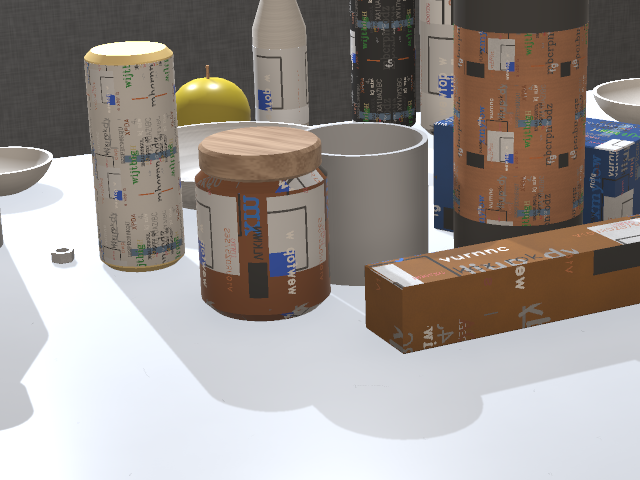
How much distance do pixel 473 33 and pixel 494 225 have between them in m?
0.11

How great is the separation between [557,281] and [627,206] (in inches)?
4.67

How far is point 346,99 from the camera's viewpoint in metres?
4.14

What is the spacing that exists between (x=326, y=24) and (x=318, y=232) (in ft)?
10.78

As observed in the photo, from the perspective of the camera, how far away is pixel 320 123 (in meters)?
4.13

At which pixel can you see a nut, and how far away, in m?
[62, 255], 0.925 m

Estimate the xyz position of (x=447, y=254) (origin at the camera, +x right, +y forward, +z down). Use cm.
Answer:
(6.9, 80.8, 0.8)

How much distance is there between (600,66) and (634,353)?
3.81m

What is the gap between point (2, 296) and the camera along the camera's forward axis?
34.38 inches

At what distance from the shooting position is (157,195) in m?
0.89

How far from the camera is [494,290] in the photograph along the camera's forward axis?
2.574ft

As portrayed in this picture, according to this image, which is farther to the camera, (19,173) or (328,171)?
(19,173)

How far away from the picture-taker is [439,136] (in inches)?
37.37

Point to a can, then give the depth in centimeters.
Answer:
(135,155), 88.0 centimeters

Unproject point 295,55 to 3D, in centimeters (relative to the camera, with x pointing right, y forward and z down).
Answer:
(-1.9, 117.2, -14.6)

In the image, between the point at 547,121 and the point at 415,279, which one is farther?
the point at 547,121

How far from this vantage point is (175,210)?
90.6cm

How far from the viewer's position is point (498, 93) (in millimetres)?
822

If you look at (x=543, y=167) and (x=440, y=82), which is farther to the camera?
(x=440, y=82)
